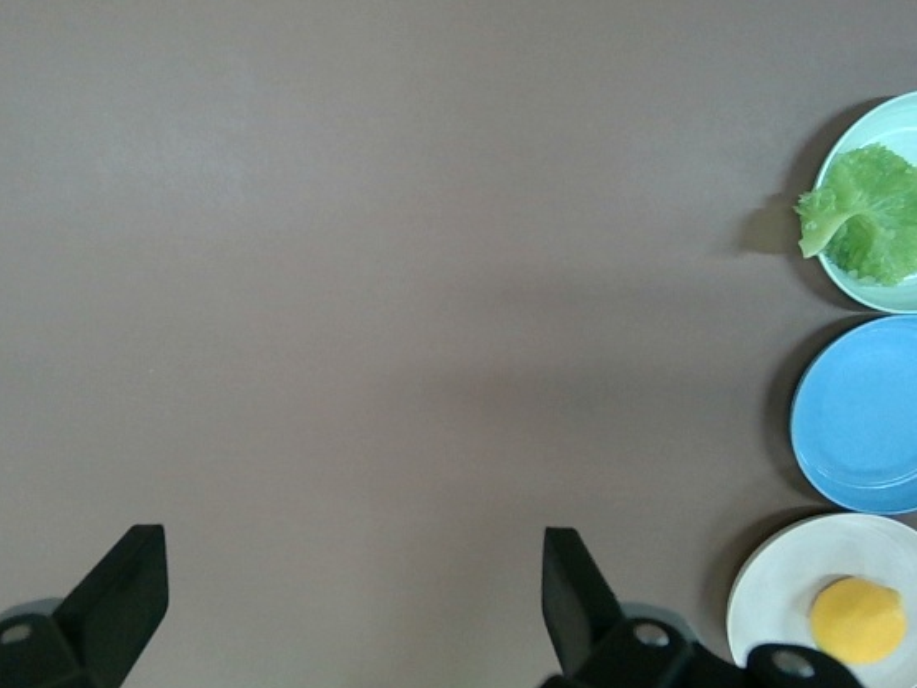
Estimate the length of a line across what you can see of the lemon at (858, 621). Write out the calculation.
True size ≈ 8.2 cm
Edge pixels: (858, 578), (858, 665)
Size in the image = 665 − 578 = 87 px
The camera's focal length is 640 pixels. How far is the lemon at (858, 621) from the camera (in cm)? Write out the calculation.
Depth = focal length × true size / size in the image = 640 × 8.2 / 87 = 60.3 cm
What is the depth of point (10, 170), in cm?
59.4
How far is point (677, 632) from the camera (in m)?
0.106
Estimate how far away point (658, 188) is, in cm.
59.6
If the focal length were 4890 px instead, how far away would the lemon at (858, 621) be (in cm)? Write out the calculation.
Depth = focal length × true size / size in the image = 4890 × 8.2 / 87 = 460.9 cm
